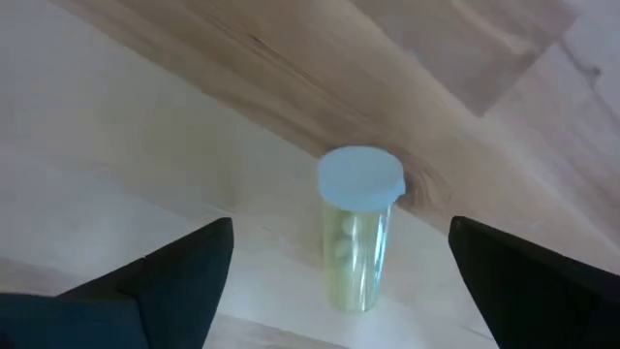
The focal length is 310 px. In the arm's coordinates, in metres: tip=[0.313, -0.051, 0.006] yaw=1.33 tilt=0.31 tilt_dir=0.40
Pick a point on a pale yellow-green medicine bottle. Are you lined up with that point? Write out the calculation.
Pale yellow-green medicine bottle: at (356, 246)
Where the gripper would land: (335, 215)
Error right in the image ≈ 0.008 m
Error up in the image ≈ -0.017 m
Image right, in the arm's axes = (cos(yaw), sin(yaw)) = (cos(1.33), sin(1.33)) = (0.238, 0.971)
Image up, in the arm's axes = (-sin(yaw), cos(yaw)) = (-0.971, 0.238)
Move = error right * image right + error up * image up = 0.008 * (0.238, 0.971) + (-0.017) * (-0.971, 0.238) = (0.018, 0.004) m
Target = tip + move = (0.313, -0.051) + (0.018, 0.004) = (0.331, -0.047) m
Length of the move = sqrt(0.018^2 + 0.004^2) = 0.018 m
Lined up (within 0.02 m)? 0.018 < 0.02, so yes
